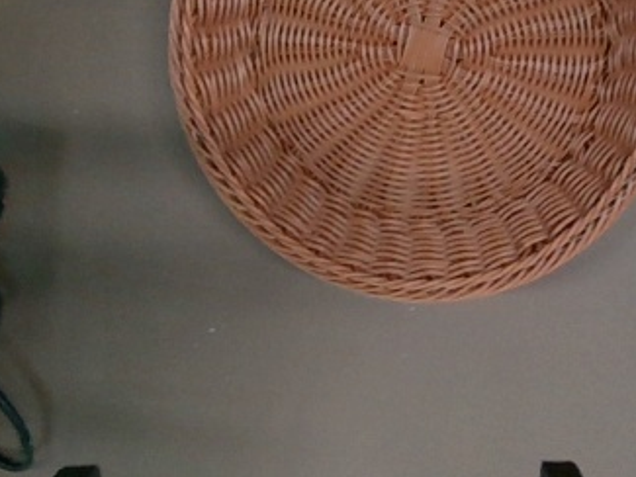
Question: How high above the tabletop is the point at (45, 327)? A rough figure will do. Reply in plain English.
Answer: Its height is 0 cm.

